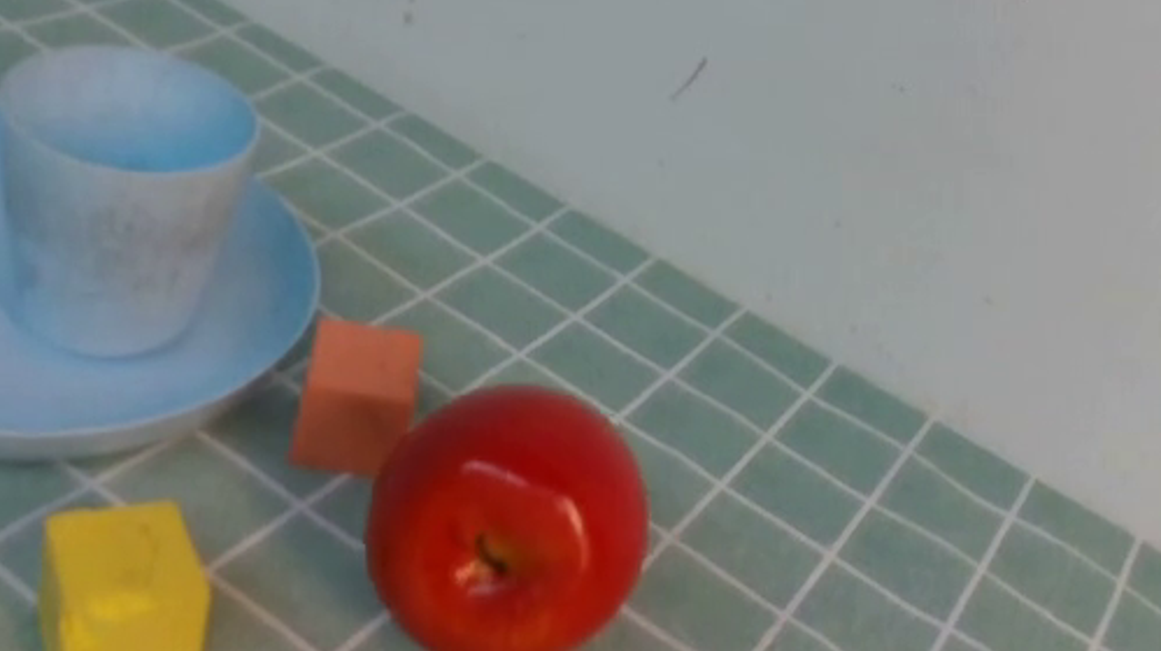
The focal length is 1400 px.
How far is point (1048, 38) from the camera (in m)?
0.49
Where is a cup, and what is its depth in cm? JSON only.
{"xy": [129, 142], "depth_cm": 46.0}
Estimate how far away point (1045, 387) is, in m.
0.54
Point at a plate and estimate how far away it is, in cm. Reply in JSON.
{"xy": [57, 403], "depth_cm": 43.4}
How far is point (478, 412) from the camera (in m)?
0.40
